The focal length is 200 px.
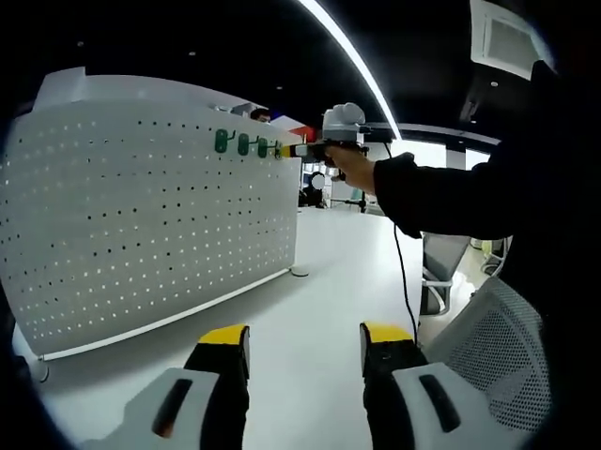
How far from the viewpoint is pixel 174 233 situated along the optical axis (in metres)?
0.271

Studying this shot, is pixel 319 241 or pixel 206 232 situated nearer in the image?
pixel 206 232

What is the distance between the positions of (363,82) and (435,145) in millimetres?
3223

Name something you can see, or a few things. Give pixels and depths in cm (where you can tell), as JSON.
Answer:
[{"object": "mesh chair", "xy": [498, 347]}, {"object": "green hooks", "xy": [242, 145], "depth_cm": 34.5}]

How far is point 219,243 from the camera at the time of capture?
35.1 centimetres

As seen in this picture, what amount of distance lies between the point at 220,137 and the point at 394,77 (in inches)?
137.09

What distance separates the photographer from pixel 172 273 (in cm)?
27.6

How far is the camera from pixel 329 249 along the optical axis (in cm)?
76.4

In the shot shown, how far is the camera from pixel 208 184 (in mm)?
306

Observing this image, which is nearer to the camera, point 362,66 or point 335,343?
point 335,343

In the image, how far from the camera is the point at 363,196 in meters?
2.168

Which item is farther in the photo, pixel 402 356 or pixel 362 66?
pixel 362 66

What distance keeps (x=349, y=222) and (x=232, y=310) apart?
114.3 cm

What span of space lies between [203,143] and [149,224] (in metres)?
0.156

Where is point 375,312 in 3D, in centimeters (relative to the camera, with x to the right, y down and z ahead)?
(15.0, 16.7, 37.1)

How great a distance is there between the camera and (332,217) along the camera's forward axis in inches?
60.50

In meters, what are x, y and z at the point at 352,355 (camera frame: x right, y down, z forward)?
(0.077, 0.190, 0.257)

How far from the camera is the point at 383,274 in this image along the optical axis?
556 millimetres
